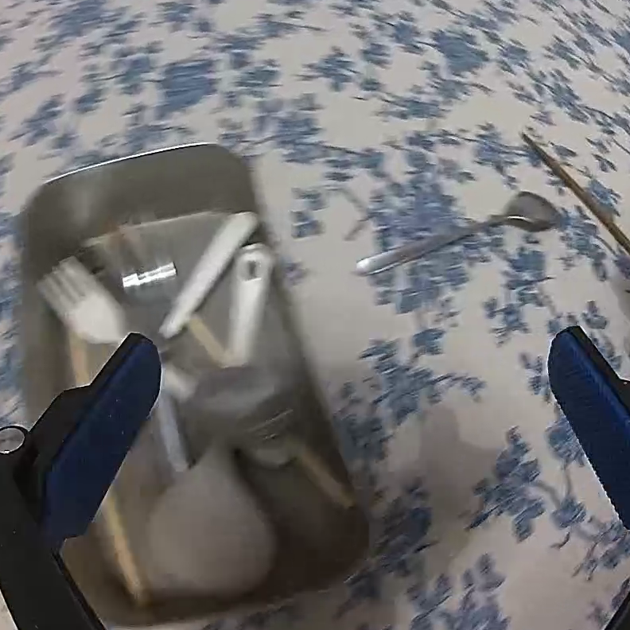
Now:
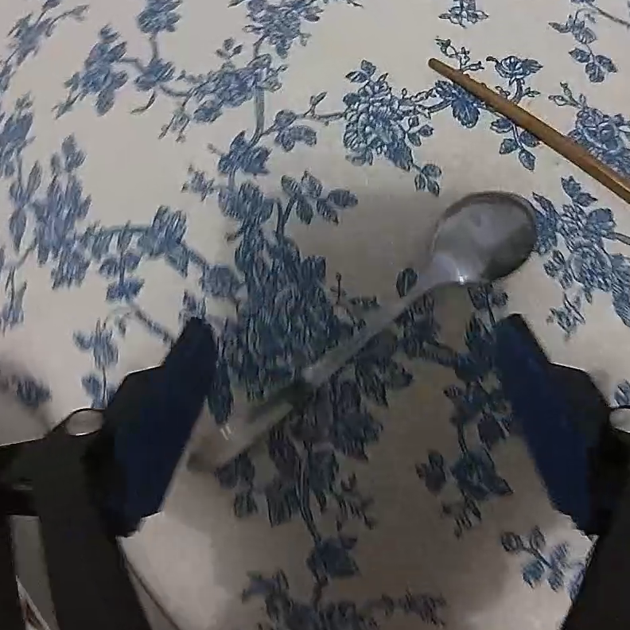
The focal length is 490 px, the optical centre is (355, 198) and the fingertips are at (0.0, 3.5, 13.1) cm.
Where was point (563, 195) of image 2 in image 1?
[574, 211]
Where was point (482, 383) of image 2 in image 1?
[522, 274]
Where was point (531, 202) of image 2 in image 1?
[558, 208]
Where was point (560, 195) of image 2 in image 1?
[573, 211]
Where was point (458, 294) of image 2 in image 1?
[517, 232]
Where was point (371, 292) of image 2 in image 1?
[476, 218]
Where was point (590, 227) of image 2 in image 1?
[585, 229]
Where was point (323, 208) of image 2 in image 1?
[458, 176]
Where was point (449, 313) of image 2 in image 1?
[511, 238]
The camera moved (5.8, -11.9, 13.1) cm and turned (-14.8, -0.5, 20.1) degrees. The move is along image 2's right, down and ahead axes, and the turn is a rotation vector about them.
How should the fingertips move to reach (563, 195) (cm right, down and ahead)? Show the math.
In image 1: (574, 211)
Lens distortion: large, but it mostly cancels out here
Without the rotation = (574, 211) rotated by (14.8, 0.5, -20.1) degrees = (558, 2)
Parallax in y = 2 - 195 = -193 px
Pixels from centre = 2 - 198 = -196 px
Depth = (focal length * move down - pixels from centre * move ahead) / parallax = (490 * (-11.9) - (-196) * 13.1) / (-193) = (-5831 - (-2567.6)) / (-193) = -3263.4 / (-193) = 16.9 cm
Right of the camera: about 7.6 cm
Down from the camera: about -0.1 cm
From the fingertips = (right, down, depth) - fingertips = (7.6, -0.1, 16.9) - (0.0, 3.5, 13.1) = (7.6, -3.6, 3.8) cm
If I closed now, would that point be between the fingertips? no
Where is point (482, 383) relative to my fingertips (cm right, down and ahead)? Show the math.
In image 1: (522, 274)
Lens distortion: large, but it mostly cancels out here
Without the rotation = (522, 274) rotated by (14.8, 0.5, -20.1) degrees = (522, 86)
Parallax in y = 86 - 383 = -297 px
Pixels from centre = 86 - 198 = -112 px
Depth = (focal length * move down - pixels from centre * move ahead) / parallax = (490 * (-11.9) - (-112) * 13.1) / (-297) = (-5831 - (-1467.2)) / (-297) = -4363.8 / (-297) = 14.7 cm
Right of the camera: about 4.1 cm
Down from the camera: about 6.0 cm
From the fingertips = (right, down, depth) - fingertips = (4.1, 6.0, 14.7) - (0.0, 3.5, 13.1) = (4.1, 2.5, 1.6) cm
If I closed now, would that point be between the fingertips? no
